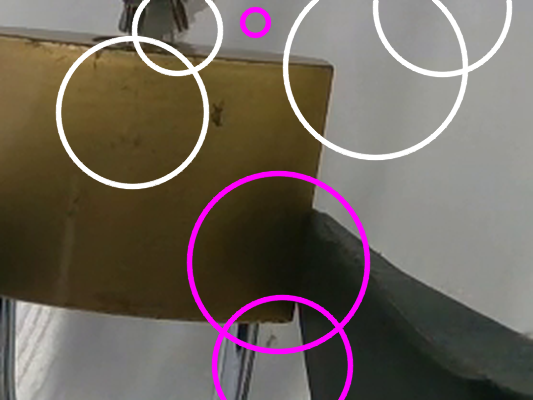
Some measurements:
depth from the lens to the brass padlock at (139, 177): 13 cm
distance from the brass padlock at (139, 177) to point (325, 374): 4 cm
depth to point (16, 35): 12 cm
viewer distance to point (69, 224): 13 cm
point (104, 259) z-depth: 13 cm
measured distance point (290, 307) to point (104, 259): 4 cm
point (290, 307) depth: 14 cm
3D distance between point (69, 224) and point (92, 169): 1 cm
